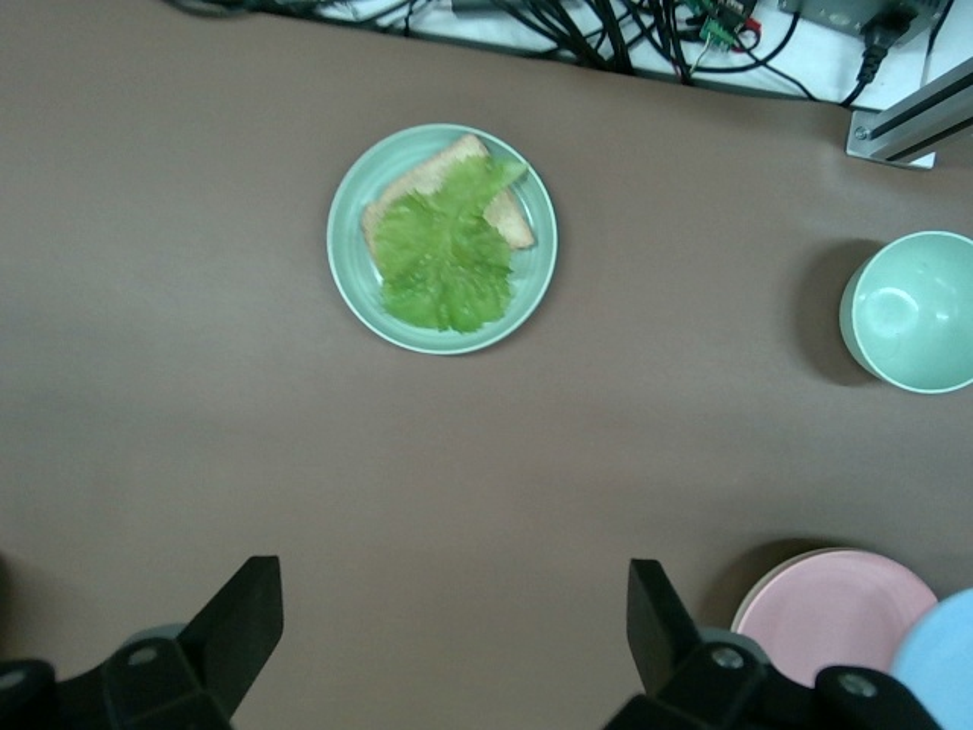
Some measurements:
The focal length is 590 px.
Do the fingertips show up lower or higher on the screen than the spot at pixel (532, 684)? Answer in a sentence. The fingertips are higher in the photo.
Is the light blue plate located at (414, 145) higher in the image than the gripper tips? Yes.
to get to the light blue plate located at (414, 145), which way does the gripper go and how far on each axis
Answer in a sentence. The end effector reaches the light blue plate located at (414, 145) with its fingertips after moving 5.8 cm left, 22.9 cm up and 37.1 cm forward.
